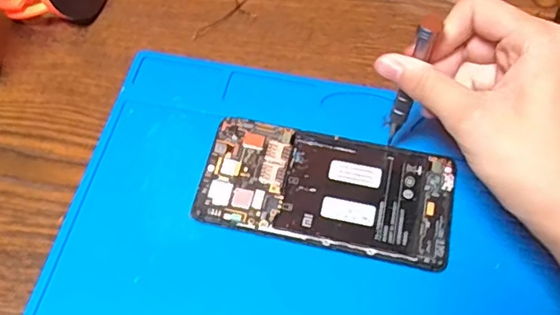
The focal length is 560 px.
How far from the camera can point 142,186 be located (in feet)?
1.147

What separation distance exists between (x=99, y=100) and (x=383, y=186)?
19.9 centimetres

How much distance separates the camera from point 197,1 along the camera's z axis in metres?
0.422

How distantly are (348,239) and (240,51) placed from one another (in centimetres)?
16.0

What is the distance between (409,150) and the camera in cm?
35.1

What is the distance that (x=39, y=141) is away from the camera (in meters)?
0.368

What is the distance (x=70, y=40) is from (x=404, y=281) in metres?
0.287

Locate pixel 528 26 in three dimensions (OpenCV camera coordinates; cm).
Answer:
(10.9, -5.8, 24.7)

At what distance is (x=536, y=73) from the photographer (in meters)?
0.240

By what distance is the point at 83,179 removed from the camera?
351 millimetres

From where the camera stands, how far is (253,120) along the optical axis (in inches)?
14.19

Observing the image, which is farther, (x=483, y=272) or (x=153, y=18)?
(x=153, y=18)

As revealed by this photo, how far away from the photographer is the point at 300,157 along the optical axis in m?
0.348

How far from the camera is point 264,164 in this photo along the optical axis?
0.344 m

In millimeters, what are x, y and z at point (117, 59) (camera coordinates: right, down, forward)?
(-116, -70, 400)

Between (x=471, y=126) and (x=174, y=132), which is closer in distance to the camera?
(x=471, y=126)

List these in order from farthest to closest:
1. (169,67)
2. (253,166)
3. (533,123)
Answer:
(169,67), (253,166), (533,123)

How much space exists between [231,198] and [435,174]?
124 millimetres

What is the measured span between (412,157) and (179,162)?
146mm

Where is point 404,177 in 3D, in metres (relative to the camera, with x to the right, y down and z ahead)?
(0.075, 0.012, 0.342)

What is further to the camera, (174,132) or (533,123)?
(174,132)

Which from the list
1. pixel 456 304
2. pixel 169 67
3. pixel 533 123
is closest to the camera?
pixel 533 123

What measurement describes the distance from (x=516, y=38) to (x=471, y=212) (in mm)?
120
